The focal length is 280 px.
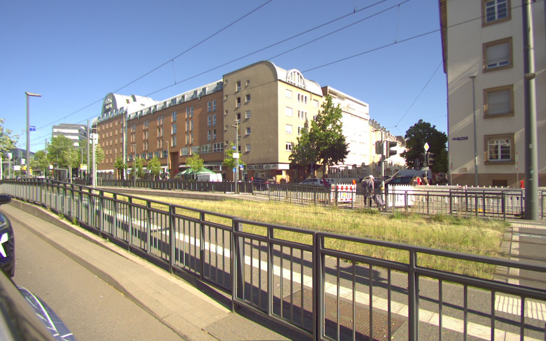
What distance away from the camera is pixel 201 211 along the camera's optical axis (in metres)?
12.5

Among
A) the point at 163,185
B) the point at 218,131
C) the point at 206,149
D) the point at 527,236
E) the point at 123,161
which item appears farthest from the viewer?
the point at 123,161

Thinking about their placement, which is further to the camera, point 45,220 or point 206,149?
point 206,149

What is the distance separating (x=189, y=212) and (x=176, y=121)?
55886mm

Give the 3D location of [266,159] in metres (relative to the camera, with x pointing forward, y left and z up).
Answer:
(44.34, 0.34, 1.54)

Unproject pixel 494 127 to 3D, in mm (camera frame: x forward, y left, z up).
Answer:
(19377, -15404, 2794)

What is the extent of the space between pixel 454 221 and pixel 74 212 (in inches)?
437

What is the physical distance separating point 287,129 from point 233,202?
101 feet

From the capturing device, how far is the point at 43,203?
30.7 feet

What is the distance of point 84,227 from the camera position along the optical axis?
6784mm

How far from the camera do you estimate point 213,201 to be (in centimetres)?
1748

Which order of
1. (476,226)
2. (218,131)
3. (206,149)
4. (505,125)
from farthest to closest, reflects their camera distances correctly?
(206,149) → (218,131) → (505,125) → (476,226)

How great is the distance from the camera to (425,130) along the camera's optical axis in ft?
175

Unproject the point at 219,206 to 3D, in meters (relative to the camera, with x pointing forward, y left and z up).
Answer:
(13.96, 2.39, -1.76)

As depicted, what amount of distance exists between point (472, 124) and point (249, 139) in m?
32.0

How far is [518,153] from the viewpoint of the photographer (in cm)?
1854

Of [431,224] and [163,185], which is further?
[163,185]

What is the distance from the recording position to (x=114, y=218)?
789cm

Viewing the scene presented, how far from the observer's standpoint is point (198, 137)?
57.8 meters

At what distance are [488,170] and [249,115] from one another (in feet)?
113

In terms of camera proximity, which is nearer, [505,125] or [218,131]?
[505,125]

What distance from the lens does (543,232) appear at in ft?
24.0

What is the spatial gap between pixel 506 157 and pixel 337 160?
2690cm
